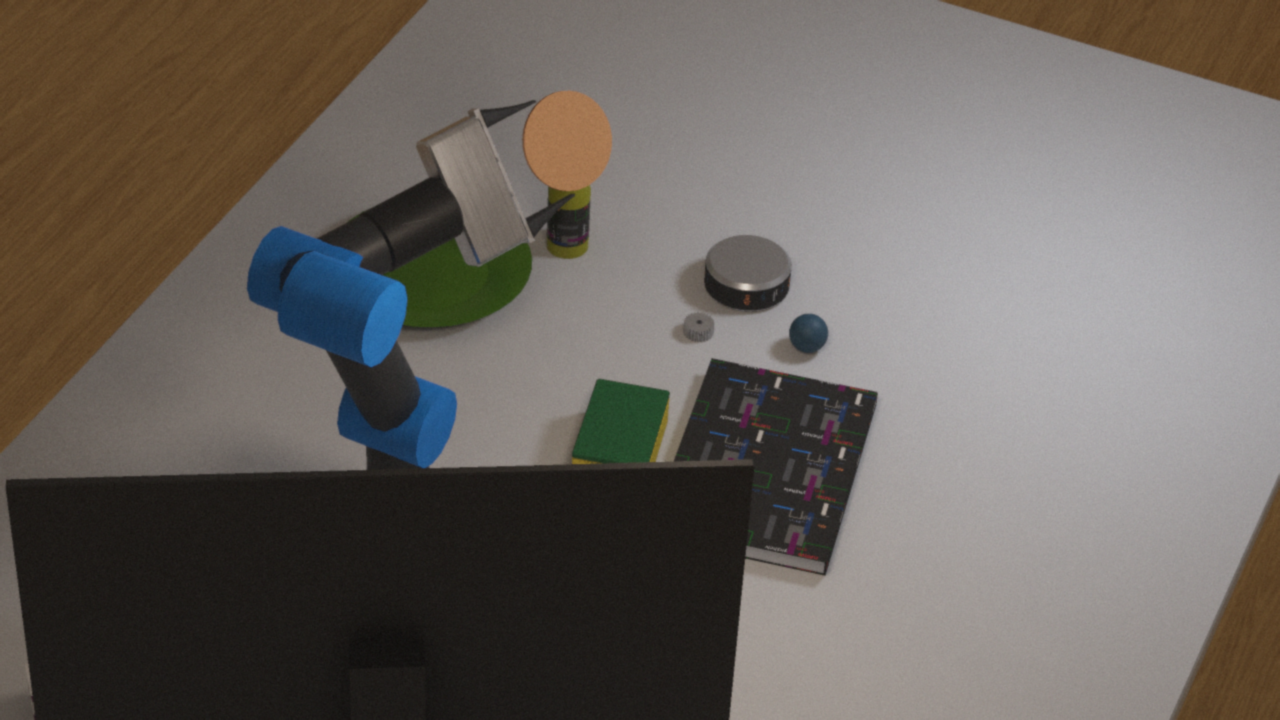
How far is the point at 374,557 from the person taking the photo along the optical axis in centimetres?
213.1

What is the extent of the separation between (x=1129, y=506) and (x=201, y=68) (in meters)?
2.38

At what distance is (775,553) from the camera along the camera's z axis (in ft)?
8.71

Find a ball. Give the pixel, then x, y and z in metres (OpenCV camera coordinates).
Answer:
(808, 333), at (0.162, -0.025, 2.857)

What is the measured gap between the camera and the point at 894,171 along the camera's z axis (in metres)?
3.11

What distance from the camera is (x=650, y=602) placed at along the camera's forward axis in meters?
2.19

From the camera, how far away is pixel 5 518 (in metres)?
2.66

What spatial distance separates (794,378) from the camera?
2.83 metres

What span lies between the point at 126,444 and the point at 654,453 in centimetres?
48.6

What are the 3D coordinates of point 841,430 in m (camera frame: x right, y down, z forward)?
(0.188, 0.066, 2.776)

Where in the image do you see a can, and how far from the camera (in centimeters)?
(747, 273), 291.5 centimeters

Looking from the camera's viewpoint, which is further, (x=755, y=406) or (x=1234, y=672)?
(x=1234, y=672)

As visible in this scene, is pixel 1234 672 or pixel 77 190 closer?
pixel 1234 672

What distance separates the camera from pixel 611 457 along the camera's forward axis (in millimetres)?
2702

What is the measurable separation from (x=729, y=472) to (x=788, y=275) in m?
0.84

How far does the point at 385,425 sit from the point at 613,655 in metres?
0.39

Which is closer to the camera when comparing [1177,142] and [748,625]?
[748,625]

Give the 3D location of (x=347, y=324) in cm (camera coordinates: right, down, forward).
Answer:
(-23.0, -2.8, 234.3)

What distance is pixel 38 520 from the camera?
207.8 centimetres
